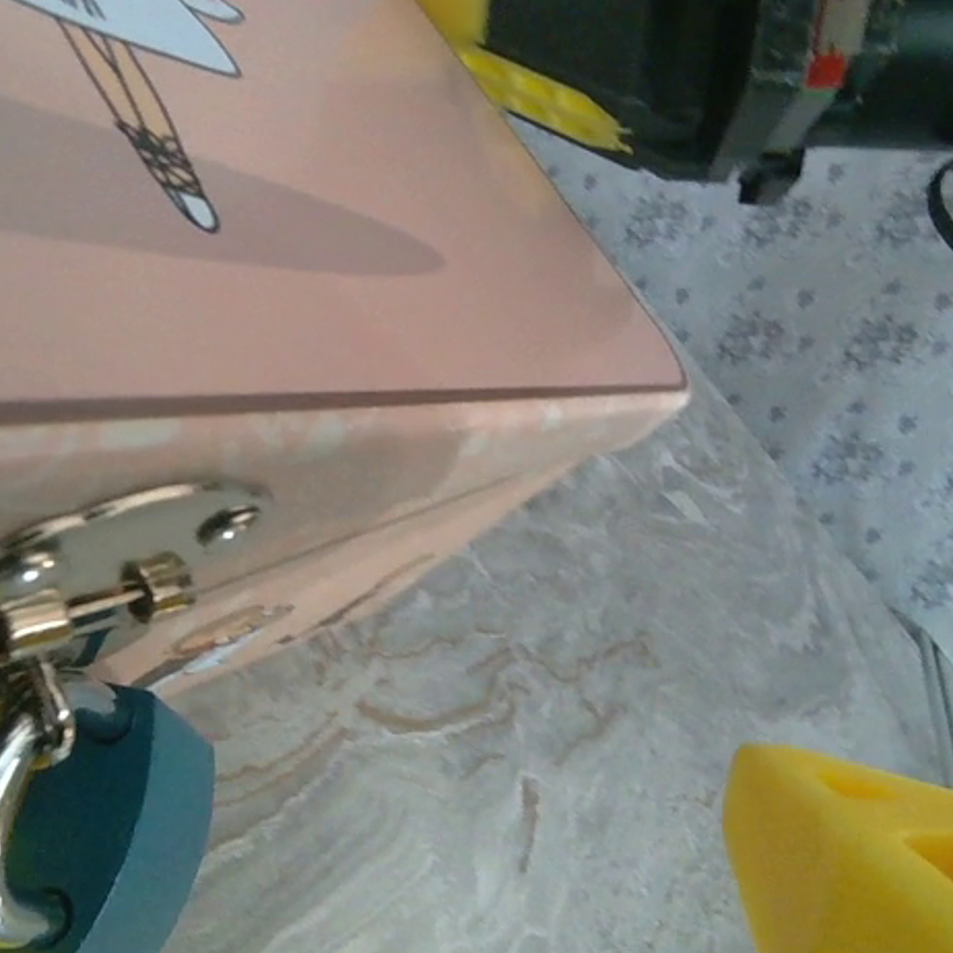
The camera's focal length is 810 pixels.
Input: The metal hasp @ (104, 557) would end up on which side, left or right, if the picture were turned through 360°?
Output: left
Input: After a quarter turn to the left, which edge would the metal hasp @ (104, 557) be closer to, the bottom or top?
Output: bottom
